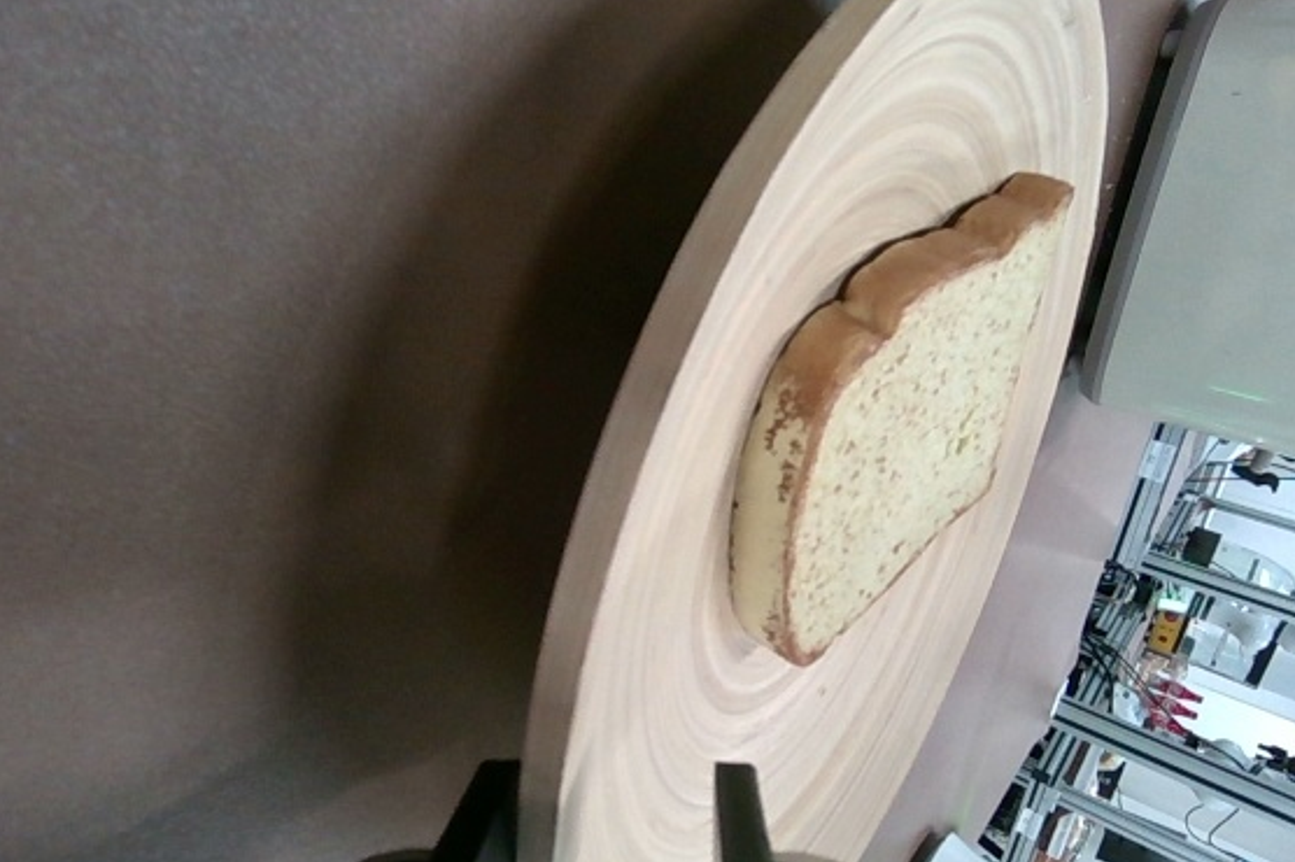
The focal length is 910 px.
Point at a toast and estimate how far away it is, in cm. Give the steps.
Position in the image: (900, 439)
Endpoints: (807, 665), (936, 227)
Span in the image = sqrt((936 - 807)**2 + (665 - 227)**2) = 457 px
True span ~ 12.0 cm
Depth = focal length * true span / span in the image = 910 * 12.0 / 457 = 23.9 cm
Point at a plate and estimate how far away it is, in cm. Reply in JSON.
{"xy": [900, 217], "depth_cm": 22.7}
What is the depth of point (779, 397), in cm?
19.6
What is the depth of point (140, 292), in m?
0.105
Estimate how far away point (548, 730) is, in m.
0.131
